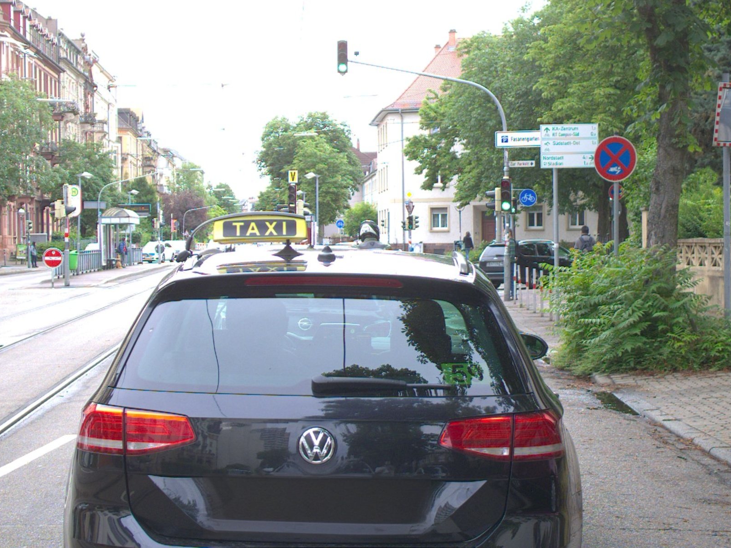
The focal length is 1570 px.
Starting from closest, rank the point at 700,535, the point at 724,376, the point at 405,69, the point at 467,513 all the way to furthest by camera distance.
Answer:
1. the point at 467,513
2. the point at 700,535
3. the point at 724,376
4. the point at 405,69

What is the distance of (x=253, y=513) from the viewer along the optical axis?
471 cm

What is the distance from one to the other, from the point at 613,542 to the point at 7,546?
3082 millimetres

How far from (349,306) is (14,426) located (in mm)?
8257

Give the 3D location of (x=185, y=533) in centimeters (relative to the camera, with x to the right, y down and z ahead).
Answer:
(-53, 76, 462)

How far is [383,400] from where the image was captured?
15.8ft

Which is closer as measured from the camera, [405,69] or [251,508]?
[251,508]

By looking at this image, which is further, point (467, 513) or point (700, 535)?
point (700, 535)

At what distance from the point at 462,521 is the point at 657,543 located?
3.75 meters

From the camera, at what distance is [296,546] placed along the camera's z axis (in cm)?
471

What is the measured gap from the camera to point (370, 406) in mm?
4752

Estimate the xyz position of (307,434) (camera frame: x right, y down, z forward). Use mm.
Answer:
(-174, 481, 4733)

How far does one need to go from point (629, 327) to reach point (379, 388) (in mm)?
13650

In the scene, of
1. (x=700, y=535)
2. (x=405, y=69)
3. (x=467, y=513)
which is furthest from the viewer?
(x=405, y=69)

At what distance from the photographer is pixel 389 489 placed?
467 centimetres

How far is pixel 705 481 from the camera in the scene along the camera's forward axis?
10.5 metres

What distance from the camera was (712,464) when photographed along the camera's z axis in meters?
11.3

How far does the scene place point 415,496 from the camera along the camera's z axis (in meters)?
4.72

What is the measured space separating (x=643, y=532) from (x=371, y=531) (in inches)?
158

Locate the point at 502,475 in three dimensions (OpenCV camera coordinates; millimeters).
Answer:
(418, 609, 4783)

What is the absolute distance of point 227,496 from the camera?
469cm

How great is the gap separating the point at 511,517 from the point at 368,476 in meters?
0.45

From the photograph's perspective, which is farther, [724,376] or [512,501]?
[724,376]
